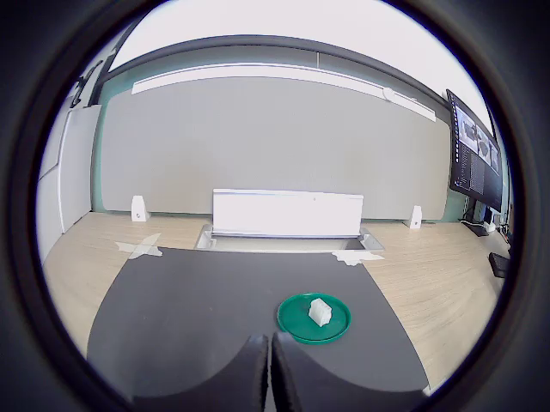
Question: Judge whether the spot at pixel (x=242, y=295) lies more than 160 mm away from the camera.
1) Yes 2) No
Answer: 1

Question: Judge whether the spot at pixel (x=290, y=137) lies more than 620 mm away from the camera.
1) No 2) Yes
Answer: 1

Question: Judge whether the spot at pixel (x=323, y=49) lies more than 700 mm away from the camera.
1) No 2) Yes
Answer: 1

Question: Judge whether the spot at pixel (x=237, y=299) lies more than 200 mm away from the camera.
1) Yes 2) No
Answer: 1

